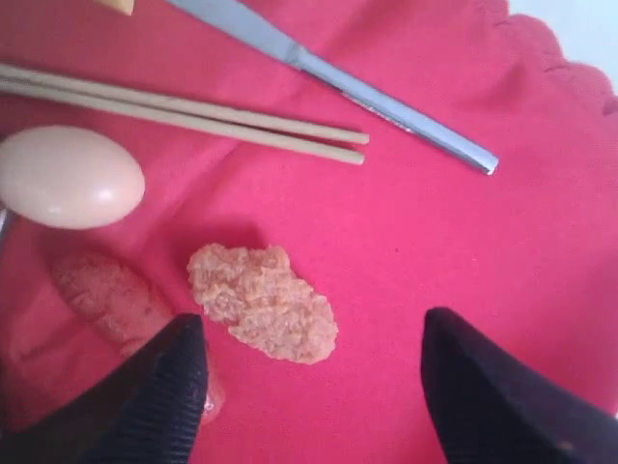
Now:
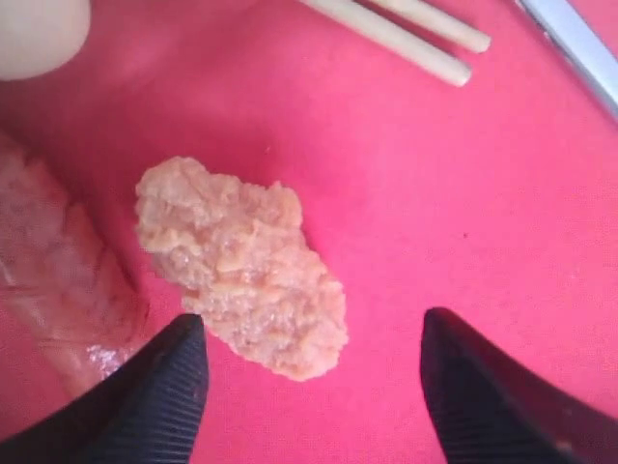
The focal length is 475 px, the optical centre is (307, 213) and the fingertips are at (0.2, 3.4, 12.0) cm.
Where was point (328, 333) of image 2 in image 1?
[324, 327]
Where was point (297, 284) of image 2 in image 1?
[297, 299]
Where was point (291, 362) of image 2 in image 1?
[305, 351]
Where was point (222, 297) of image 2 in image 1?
[253, 316]
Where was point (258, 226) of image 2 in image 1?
[264, 270]
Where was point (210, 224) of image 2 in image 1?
[236, 276]
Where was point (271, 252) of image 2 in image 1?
[275, 283]
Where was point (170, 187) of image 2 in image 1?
[207, 261]
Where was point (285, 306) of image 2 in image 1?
[292, 314]
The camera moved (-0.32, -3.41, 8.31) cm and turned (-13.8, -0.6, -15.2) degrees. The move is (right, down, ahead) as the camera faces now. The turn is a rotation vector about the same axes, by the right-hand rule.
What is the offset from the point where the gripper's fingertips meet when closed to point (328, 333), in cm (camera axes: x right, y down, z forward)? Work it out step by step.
Match in image 1: (324, 327)
Lens distortion: small
With the camera's turn undone = (324, 327) rotated by (13.8, 0.6, 15.2) degrees = (314, 213)
Shift in y = 213 − 333 = -120 px
Pixels from centre = 213 − 213 = 0 px
Depth = (focal length × move down − pixels from centre × move ahead) ÷ shift = (475 × (-3.41) − 0 × 8.31) ÷ (-120) = (-1619.75 − 0) ÷ (-120) = -1619.75 ÷ (-120) = 13.5 cm
Right of the camera = (x − centre x) × depth ÷ focal length = (328 − 307) × 13.5 ÷ 475 = 0.6 cm
Down from the camera = (y − centre y) × depth ÷ focal length = (333 − 213) × 13.5 ÷ 475 = 3.4 cm
From the fingertips = (right, down, depth) − fingertips = (0.6, 3.4, 13.5) − (0.2, 3.4, 12.0) = (0.4, 0.0, 1.5) cm
Between the fingers? maybe
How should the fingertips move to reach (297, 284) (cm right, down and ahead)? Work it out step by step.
Match in image 1: (297, 299)
Lens distortion: small
With the camera's turn undone = (297, 299) rotated by (13.8, 0.6, 15.2) degrees = (295, 180)
Shift in y = 180 − 284 = -104 px
Pixels from centre = 180 − 213 = -33 px
Depth = (focal length × move down − pixels from centre × move ahead) ÷ shift = (475 × (-3.41) − (-33) × 8.31) ÷ (-104) = (-1619.75 − (-274.23)) ÷ (-104) = -1345.52 ÷ (-104) = 12.9 cm
Right of the camera = (x − centre x) × depth ÷ focal length = (297 − 307) × 12.9 ÷ 475 = -0.3 cm
Down from the camera = (y − centre y) × depth ÷ focal length = (284 − 213) × 12.9 ÷ 475 = 1.9 cm
From the fingertips = (right, down, depth) − fingertips = (-0.3, 1.9, 12.9) − (0.2, 3.4, 12.0) = (-0.5, -1.5, 0.9) cm
Between the fingers? maybe
